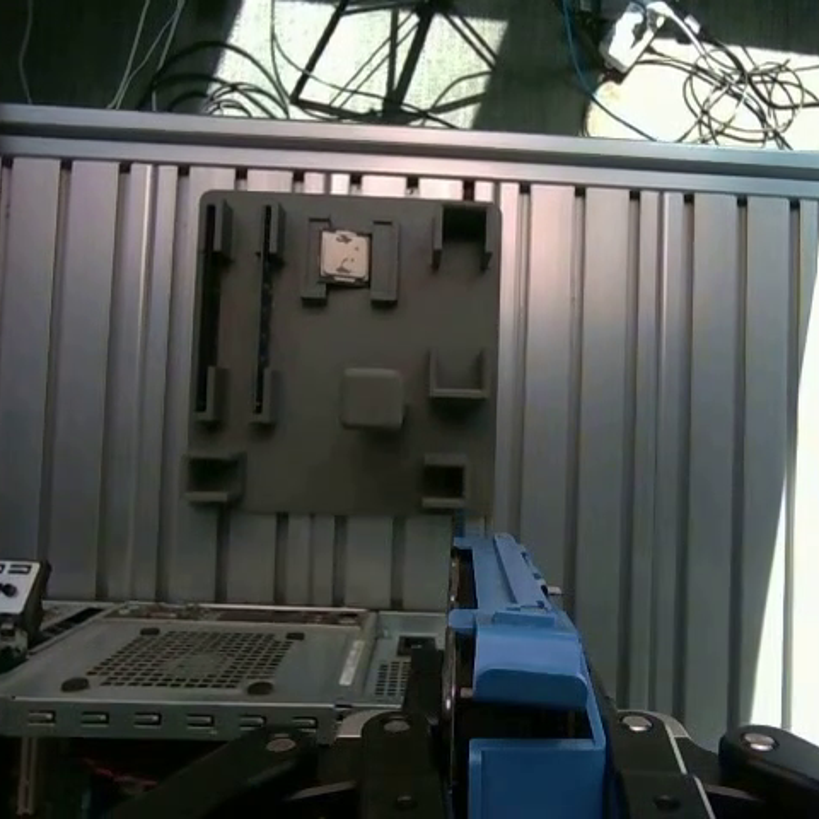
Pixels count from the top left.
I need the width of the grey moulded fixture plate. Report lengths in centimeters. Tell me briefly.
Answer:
Best guess: 19.8 centimeters.
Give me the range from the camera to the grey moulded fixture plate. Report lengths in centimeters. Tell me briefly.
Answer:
32.2 centimeters from the camera.
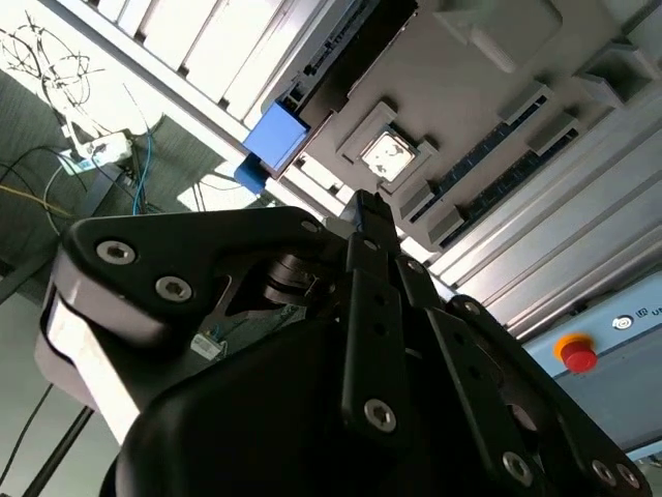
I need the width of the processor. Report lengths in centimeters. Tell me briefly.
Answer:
Best guess: 3.3 centimeters.
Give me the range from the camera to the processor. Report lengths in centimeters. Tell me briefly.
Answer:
33.4 centimeters from the camera.
